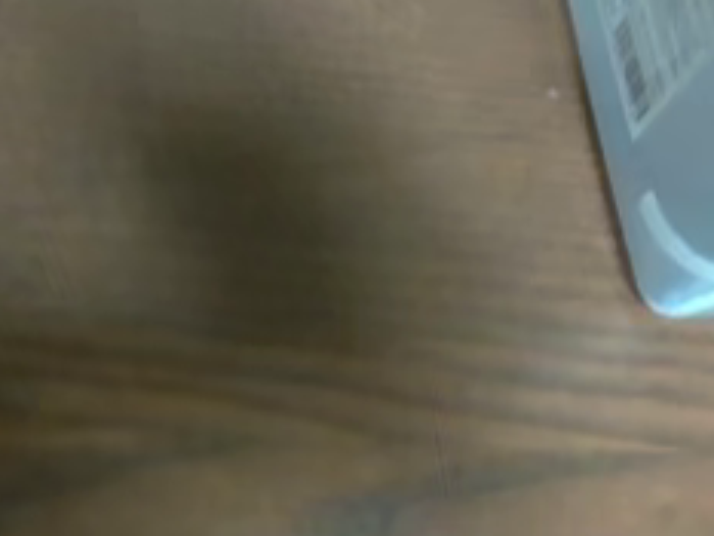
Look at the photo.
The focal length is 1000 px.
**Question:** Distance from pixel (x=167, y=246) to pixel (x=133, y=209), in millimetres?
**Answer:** 13 mm

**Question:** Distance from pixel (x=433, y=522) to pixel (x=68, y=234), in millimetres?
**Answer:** 113 mm

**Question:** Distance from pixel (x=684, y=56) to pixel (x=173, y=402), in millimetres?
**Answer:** 138 mm

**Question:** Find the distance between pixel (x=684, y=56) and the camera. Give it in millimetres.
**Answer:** 221 mm

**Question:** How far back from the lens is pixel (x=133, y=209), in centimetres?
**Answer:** 24.8 cm

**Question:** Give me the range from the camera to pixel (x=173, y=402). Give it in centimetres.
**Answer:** 23.5 cm

